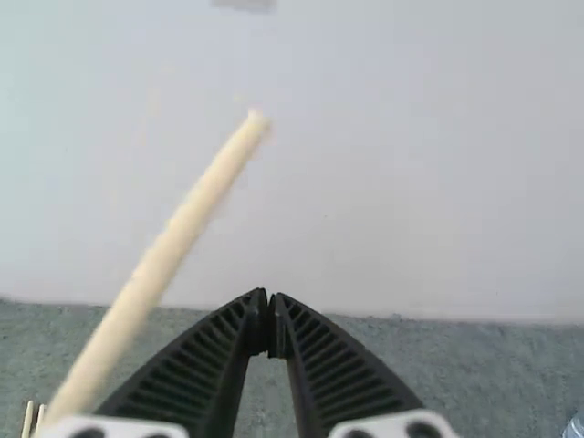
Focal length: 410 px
ok so the point at (114, 14) and the point at (254, 273), which one is further away from the camera in this shot
the point at (254, 273)
ok so the point at (358, 217) and the point at (446, 34), which one is further away from the camera in this shot
the point at (358, 217)
ok so the point at (103, 266) and the point at (426, 162), which one is further away from the camera in this shot
the point at (103, 266)
For this image, determine the depth of the point at (66, 269).
509 mm
How far does the point at (254, 273) sit from the point at (358, 217)?
154 mm
